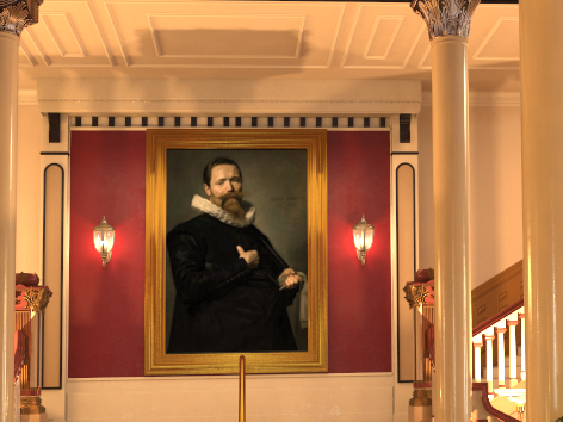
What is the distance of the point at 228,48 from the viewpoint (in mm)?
13323

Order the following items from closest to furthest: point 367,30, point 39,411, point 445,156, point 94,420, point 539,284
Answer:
point 539,284 → point 445,156 → point 39,411 → point 367,30 → point 94,420

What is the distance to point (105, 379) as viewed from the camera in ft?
46.8

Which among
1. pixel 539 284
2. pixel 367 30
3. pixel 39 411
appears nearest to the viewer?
pixel 539 284

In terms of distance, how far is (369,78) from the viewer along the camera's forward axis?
14.6 m

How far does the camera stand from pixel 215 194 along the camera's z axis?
14728 millimetres

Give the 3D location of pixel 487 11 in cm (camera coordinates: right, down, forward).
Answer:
(234, -227, 1207)

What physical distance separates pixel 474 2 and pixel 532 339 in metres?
4.54

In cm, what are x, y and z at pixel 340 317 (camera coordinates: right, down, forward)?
(86, 151, 1451)

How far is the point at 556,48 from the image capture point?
674cm

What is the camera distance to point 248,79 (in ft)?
48.0

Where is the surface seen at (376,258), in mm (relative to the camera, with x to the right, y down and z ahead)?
(1365, 676, 14671)

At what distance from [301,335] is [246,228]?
5.59 ft

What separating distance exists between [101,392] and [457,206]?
21.5ft

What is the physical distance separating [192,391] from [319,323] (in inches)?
78.0

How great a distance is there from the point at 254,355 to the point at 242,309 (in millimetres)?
674

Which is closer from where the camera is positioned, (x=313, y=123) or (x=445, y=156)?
(x=445, y=156)

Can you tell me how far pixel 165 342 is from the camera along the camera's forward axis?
1435cm

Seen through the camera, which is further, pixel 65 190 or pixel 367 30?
pixel 65 190

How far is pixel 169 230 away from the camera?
1462 cm

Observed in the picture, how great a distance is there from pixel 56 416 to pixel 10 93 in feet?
18.7

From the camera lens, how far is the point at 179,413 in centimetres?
1419
